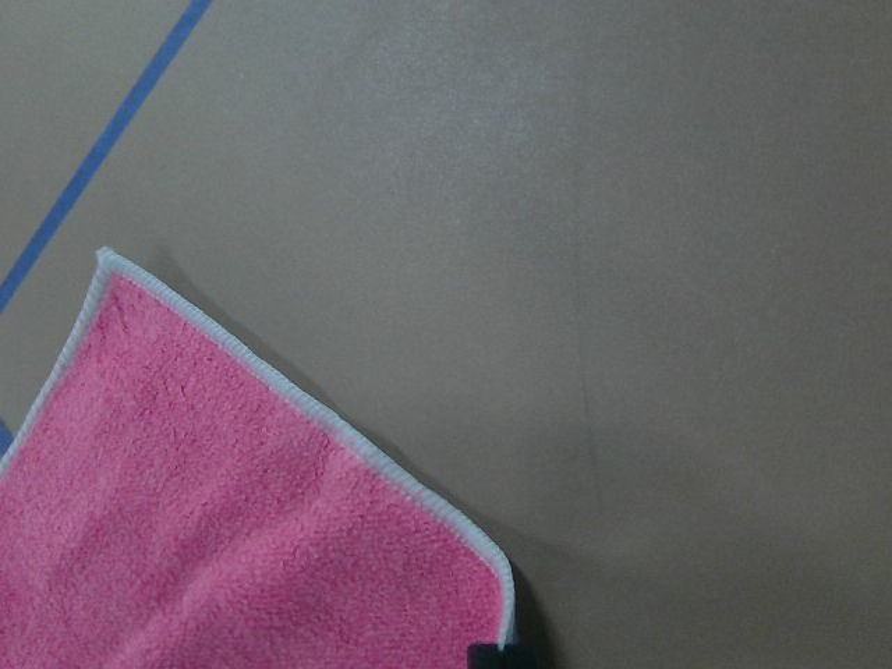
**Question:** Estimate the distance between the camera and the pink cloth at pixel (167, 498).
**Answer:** approx. 23 cm

